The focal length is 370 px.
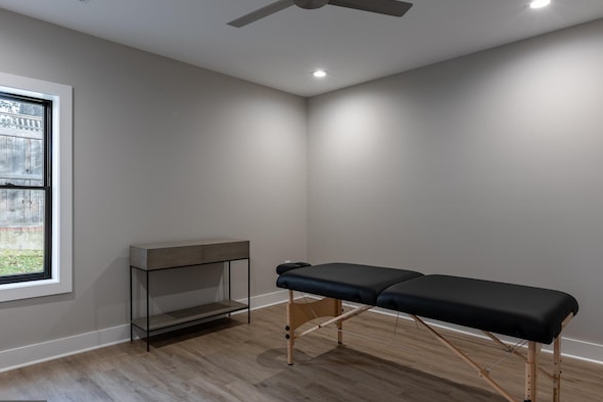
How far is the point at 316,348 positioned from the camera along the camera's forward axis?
9.77 ft

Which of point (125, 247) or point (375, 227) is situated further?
point (375, 227)

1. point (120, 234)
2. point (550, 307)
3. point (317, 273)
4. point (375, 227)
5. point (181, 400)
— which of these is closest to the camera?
point (550, 307)

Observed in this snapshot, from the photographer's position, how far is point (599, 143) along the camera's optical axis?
2.71 metres

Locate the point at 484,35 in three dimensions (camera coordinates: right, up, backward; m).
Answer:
(1.45, 1.32, -2.95)

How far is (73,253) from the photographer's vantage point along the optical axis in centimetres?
288

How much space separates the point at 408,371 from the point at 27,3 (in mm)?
3593

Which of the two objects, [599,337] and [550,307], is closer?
[550,307]

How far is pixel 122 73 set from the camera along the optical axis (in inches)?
125

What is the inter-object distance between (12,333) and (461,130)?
3.92m

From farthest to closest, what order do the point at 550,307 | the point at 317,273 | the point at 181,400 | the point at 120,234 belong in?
the point at 120,234
the point at 317,273
the point at 181,400
the point at 550,307

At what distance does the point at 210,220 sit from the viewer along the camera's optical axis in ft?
12.4

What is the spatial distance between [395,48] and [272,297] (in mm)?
2933

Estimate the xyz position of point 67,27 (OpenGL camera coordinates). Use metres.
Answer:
(-1.78, 1.33, -2.85)

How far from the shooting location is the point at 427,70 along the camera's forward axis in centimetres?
362

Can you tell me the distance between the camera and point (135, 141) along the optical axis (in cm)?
325

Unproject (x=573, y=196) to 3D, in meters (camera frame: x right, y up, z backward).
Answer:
(2.07, 0.03, -2.82)

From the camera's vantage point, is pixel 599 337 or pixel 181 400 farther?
pixel 599 337

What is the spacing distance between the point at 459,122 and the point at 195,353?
9.91ft

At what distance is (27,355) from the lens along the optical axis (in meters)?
2.65

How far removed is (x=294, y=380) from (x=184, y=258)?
137 cm

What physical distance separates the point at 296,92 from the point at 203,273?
2397 millimetres

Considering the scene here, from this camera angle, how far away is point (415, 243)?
3.70 meters
